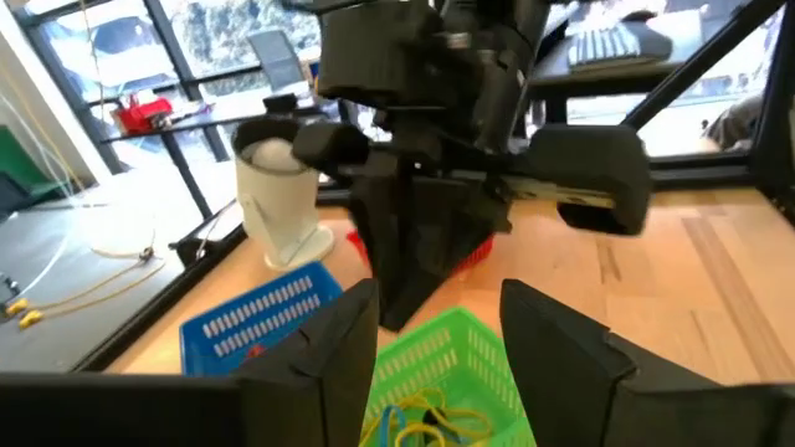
Query: how far till the fingertips are even with the green basket @ column 449, row 358
Give it in cm. Just the number.
Result: 18.3
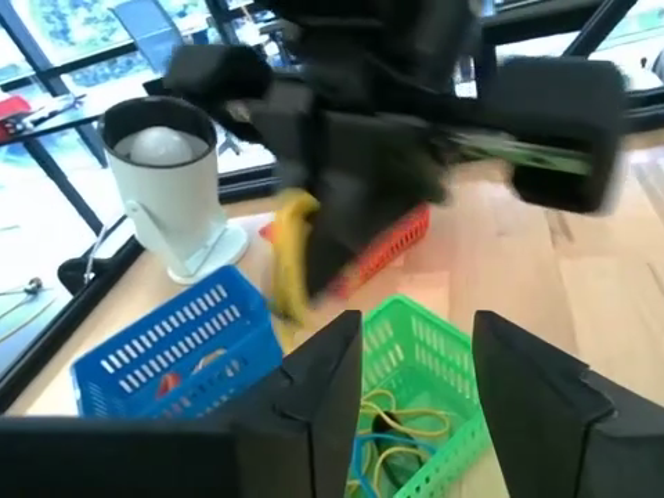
Query: how far till the fingertips are even with the green basket @ column 418, row 350
Give it in cm. Just the number.
Result: 19.2
